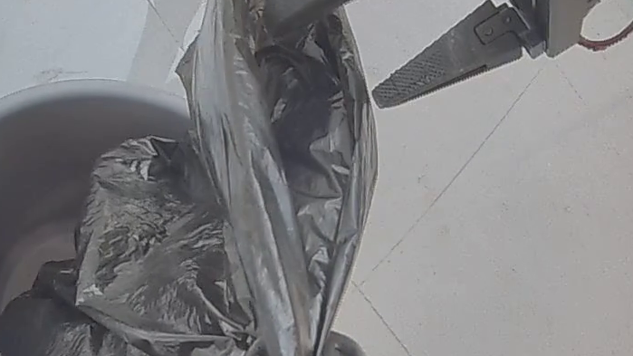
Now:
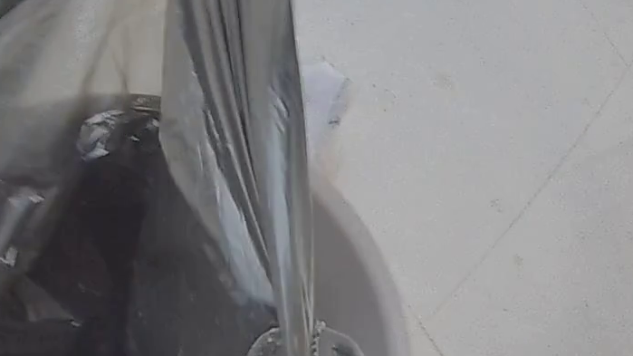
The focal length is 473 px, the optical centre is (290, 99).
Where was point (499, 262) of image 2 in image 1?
[429, 232]
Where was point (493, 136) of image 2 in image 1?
[420, 121]
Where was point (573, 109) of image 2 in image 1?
[497, 94]
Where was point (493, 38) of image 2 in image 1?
[420, 33]
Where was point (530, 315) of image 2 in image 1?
[460, 279]
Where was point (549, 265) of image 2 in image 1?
[477, 235]
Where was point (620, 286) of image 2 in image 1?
[547, 253]
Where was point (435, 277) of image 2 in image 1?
[369, 246]
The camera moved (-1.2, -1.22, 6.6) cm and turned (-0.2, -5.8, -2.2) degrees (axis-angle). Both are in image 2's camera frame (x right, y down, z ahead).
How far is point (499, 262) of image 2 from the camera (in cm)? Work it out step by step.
Same point in image 1: (429, 232)
Lens distortion: too large to triangulate
Depth by eye: about 55.2 cm
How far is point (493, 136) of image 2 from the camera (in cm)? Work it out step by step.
Same point in image 1: (420, 121)
Lens distortion: too large to triangulate
Depth by eye: about 64.7 cm
